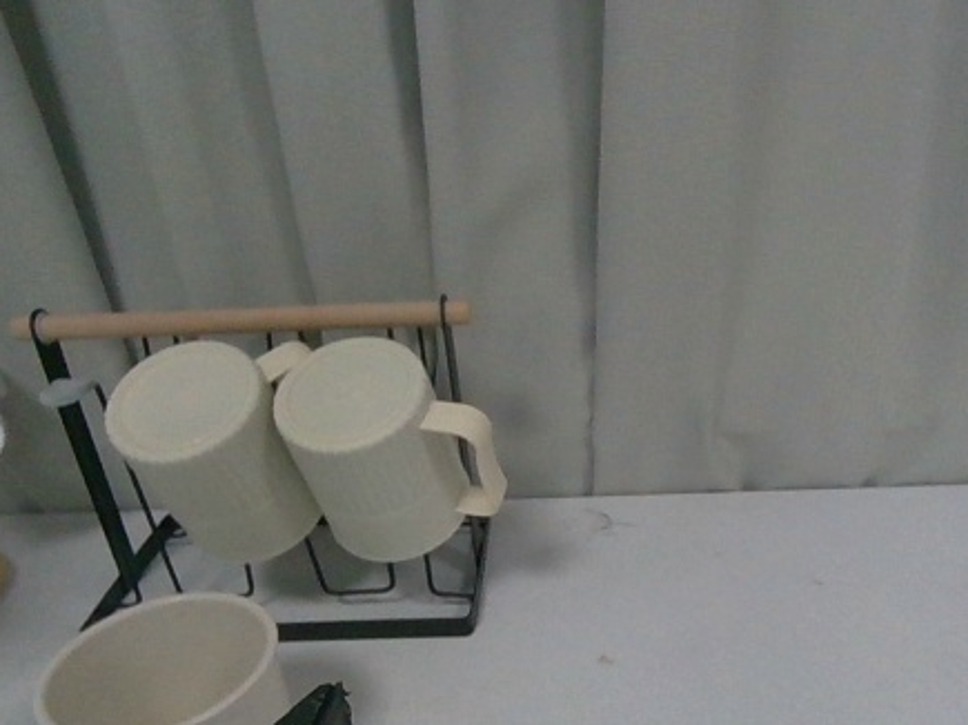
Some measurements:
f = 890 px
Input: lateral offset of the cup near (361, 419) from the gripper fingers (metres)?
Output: My estimate is 0.120 metres to the left.
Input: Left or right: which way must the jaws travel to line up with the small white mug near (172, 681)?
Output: Hmm, left.
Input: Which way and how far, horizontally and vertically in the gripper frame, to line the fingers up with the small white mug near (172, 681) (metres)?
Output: Move 0.210 metres to the left and 0.214 metres down.
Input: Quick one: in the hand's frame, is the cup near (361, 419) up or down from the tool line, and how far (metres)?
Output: The up/down offset of the cup near (361, 419) from the tool axis, in the gripper frame, is 0.107 metres down.
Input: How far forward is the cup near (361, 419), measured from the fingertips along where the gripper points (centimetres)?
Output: 29.6 centimetres.
